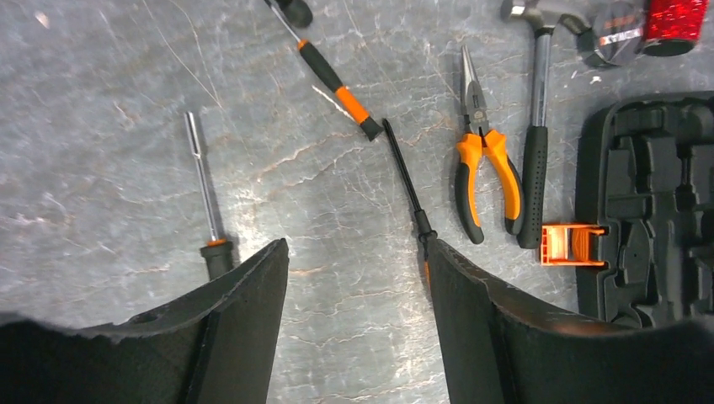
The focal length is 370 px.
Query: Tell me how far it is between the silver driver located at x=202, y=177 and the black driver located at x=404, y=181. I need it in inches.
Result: 6.3 inches.
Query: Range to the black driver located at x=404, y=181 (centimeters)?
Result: 30.7 centimeters.
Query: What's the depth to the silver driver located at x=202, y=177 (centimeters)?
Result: 28.2 centimeters.
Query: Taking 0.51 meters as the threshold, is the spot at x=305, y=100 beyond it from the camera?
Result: Nope.
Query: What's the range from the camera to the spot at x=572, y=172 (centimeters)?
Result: 33.3 centimeters.
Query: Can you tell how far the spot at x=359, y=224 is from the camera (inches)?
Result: 12.2 inches.
